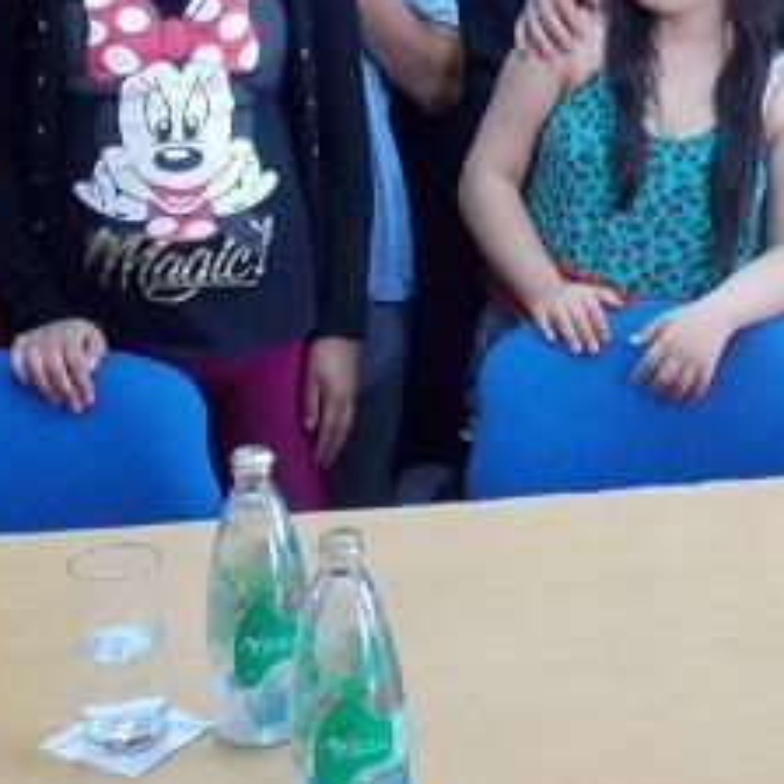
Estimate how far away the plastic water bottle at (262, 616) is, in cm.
138.4
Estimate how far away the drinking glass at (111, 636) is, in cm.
144.0
